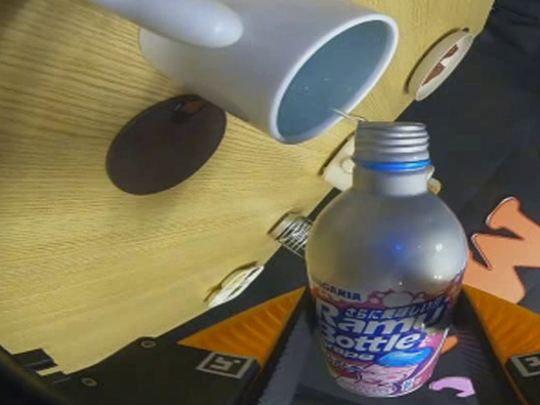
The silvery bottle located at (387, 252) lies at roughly 10.2 cm from the camera.
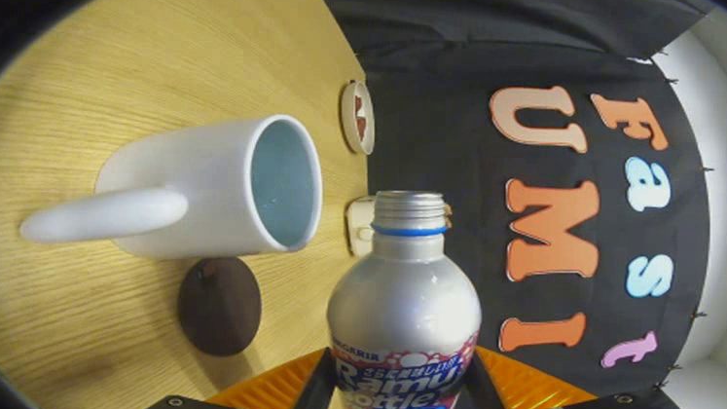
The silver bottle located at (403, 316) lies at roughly 10.0 cm from the camera.
